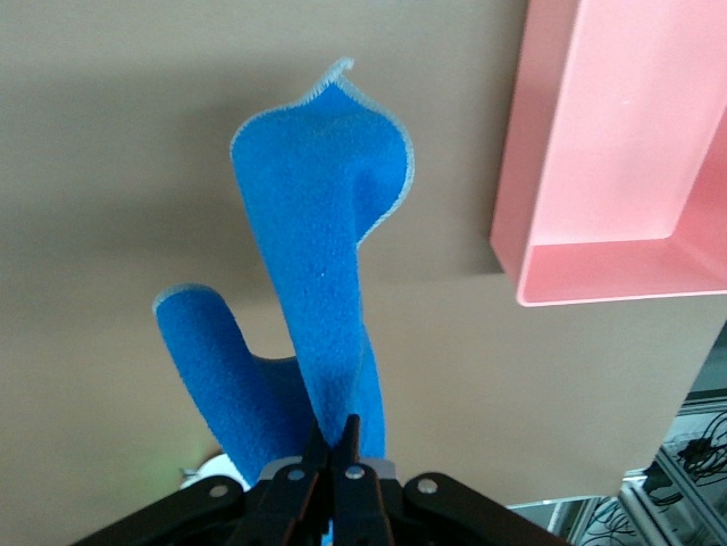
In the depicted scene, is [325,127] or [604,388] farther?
[604,388]

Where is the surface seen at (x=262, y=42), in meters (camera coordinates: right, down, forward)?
(-0.086, -0.193, 0.363)

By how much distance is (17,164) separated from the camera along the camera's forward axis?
1.283ft

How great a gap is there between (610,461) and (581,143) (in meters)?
0.587

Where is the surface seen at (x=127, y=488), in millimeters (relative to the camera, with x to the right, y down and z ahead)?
(-354, 317, 646)

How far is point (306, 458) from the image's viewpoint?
0.414ft

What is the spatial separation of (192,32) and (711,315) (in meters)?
0.704

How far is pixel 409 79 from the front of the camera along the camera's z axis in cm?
39.2

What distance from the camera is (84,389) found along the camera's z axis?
0.537 metres

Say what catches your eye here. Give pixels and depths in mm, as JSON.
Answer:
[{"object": "pink tray", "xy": [613, 149], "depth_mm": 448}, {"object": "blue cloth", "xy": [319, 262], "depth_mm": 149}]

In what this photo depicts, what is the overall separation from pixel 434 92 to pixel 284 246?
308mm

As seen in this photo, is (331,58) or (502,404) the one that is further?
(502,404)

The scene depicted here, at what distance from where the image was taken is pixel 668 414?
69.9 centimetres

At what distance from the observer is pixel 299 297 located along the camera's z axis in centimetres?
14.9

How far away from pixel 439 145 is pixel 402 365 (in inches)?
11.32

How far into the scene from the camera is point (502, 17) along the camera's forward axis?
0.374 meters

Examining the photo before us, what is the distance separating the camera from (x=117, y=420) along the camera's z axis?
571 millimetres

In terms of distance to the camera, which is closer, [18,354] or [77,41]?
[77,41]
